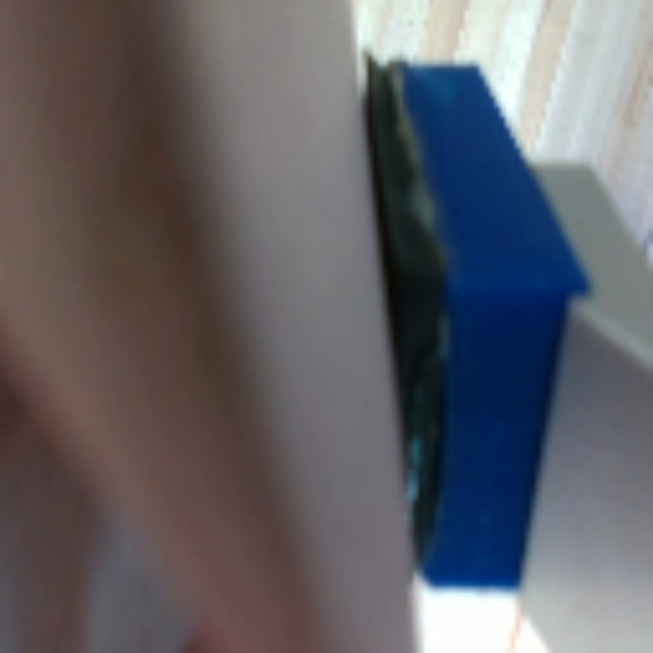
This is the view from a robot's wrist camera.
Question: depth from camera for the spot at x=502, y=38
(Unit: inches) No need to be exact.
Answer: Its depth is about 23 inches.

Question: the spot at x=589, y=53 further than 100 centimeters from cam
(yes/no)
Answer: no

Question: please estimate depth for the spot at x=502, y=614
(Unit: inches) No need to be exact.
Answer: Its depth is about 27 inches.

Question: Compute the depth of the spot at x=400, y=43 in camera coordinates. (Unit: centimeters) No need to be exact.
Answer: I'd say 56 centimeters.

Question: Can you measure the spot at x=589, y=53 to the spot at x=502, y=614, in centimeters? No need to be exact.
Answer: Approximately 43 centimeters.

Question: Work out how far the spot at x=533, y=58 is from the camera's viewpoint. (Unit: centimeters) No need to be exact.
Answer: The depth is 58 centimeters.

